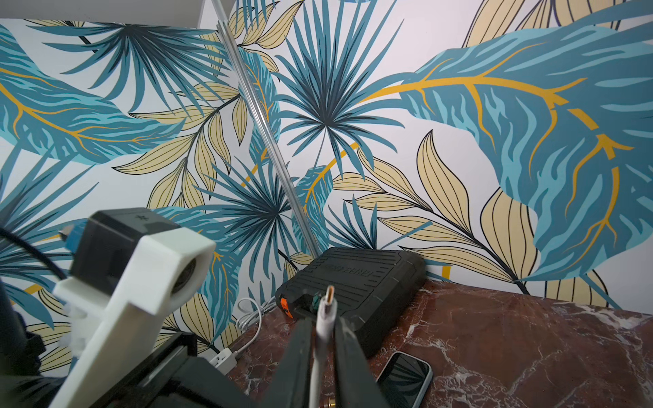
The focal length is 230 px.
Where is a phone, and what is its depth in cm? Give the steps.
Position in the image: (406, 374)
Opposite edges: (382, 372), (425, 392)
Size in pixels = √((425 − 382)² + (392 − 372)²) = 47 px
Actual size ≈ 7.4 cm
Depth = focal length × actual size / size in pixels = 230 × 7.4 / 47 = 36.2 cm
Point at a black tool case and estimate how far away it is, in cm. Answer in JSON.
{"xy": [377, 279], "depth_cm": 54.3}
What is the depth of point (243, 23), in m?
0.80
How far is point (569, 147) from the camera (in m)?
0.35
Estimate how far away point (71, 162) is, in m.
0.57
